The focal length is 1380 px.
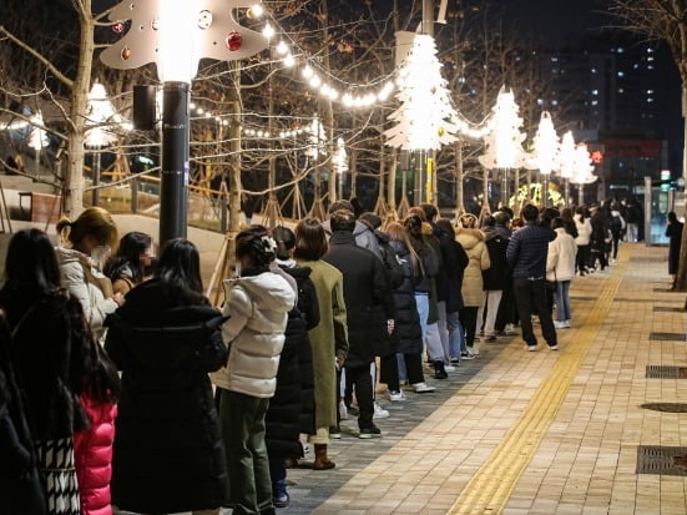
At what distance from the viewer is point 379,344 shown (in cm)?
1236

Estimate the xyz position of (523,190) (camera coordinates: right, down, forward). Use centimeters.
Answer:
(686, -257, 5260)

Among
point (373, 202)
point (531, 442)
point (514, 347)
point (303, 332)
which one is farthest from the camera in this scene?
point (373, 202)

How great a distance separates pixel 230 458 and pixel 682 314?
19.7 m

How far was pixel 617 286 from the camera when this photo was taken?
3573cm

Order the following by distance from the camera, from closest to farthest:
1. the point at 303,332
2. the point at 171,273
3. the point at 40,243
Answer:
1. the point at 40,243
2. the point at 171,273
3. the point at 303,332

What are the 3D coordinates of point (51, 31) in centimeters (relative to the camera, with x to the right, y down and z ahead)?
(-1049, -812, 4960)

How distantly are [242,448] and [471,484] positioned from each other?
7.59 feet

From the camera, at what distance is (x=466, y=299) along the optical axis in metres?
18.7

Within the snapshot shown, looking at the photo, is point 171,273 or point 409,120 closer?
point 171,273

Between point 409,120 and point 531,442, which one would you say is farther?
point 409,120

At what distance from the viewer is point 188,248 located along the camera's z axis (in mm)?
7370

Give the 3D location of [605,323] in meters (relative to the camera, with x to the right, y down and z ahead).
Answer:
(4.70, 1.19, 24.74)

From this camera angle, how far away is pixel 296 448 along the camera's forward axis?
9.01 m

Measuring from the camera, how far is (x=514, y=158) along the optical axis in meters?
29.6

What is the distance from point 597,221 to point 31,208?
1697 centimetres

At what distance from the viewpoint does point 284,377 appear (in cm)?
896

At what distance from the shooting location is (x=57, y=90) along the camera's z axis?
43.2 m

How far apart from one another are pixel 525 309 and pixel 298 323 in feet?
36.6

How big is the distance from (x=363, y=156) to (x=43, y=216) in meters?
18.8

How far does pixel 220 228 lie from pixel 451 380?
25.9 m

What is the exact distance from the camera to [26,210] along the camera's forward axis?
115 ft
